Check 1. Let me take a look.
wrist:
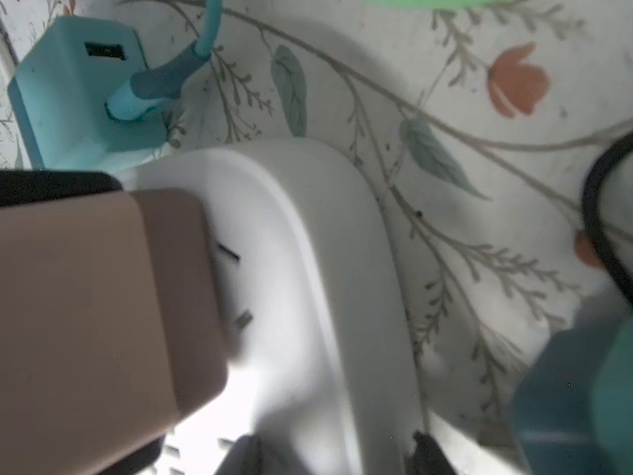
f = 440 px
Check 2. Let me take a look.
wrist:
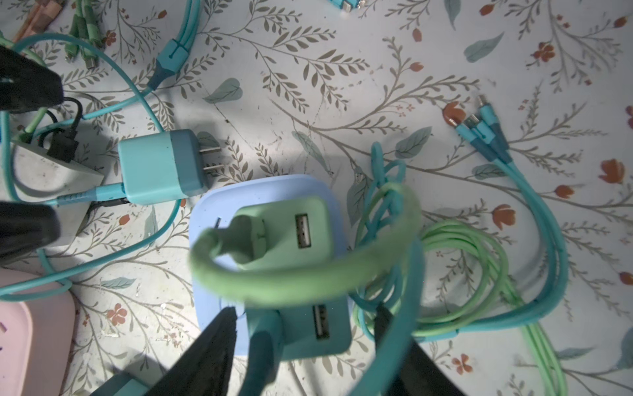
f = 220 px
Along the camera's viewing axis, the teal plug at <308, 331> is 84 millimeters out.
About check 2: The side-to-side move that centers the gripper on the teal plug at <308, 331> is 2 millimeters to the right.
